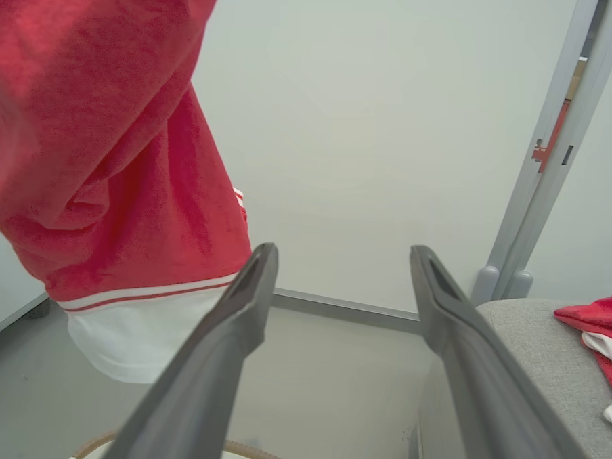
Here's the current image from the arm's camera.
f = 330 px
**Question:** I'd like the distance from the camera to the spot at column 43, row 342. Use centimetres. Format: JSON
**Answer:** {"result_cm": 77.0}

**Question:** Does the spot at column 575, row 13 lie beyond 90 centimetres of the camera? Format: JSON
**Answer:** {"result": false}

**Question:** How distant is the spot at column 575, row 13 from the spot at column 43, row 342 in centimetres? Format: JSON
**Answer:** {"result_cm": 120.5}

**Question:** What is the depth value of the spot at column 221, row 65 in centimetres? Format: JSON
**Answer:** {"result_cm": 65.0}

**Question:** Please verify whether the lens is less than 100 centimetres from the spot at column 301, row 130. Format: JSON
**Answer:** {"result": true}

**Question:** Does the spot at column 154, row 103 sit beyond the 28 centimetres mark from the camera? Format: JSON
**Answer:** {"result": false}

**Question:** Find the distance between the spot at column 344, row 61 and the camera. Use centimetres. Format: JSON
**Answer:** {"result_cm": 59.2}

